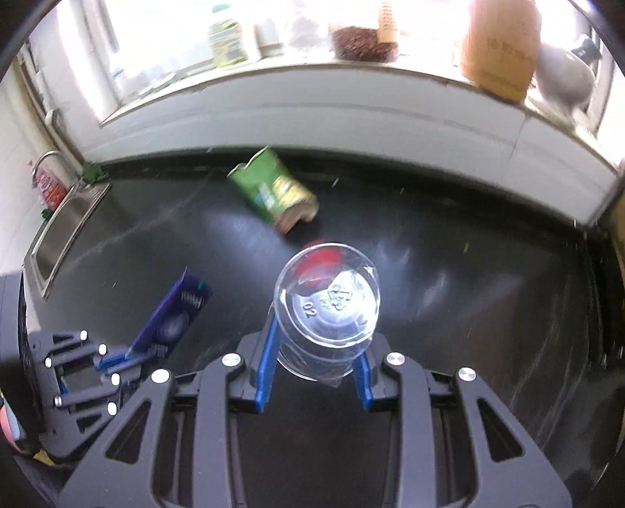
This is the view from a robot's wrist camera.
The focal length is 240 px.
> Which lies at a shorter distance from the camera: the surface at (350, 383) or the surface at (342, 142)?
surface at (350, 383)
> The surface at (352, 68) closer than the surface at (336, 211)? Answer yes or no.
yes
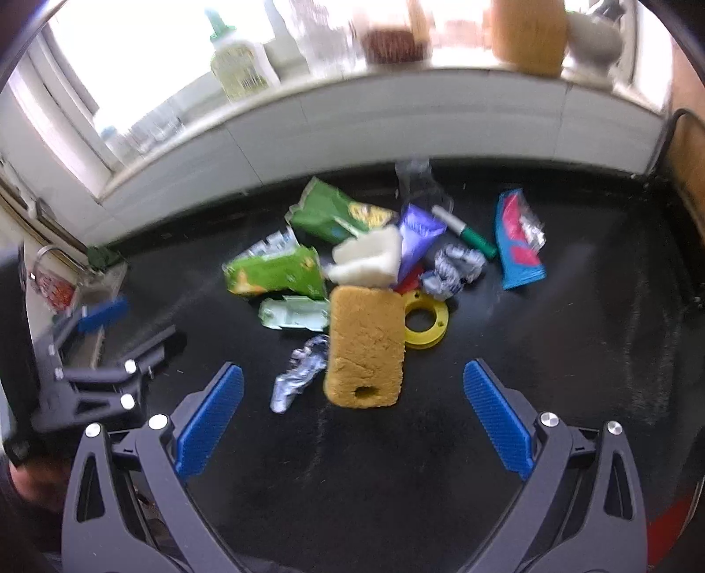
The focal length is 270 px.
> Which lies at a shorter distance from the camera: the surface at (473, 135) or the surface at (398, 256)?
surface at (398, 256)
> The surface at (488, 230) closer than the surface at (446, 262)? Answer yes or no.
no
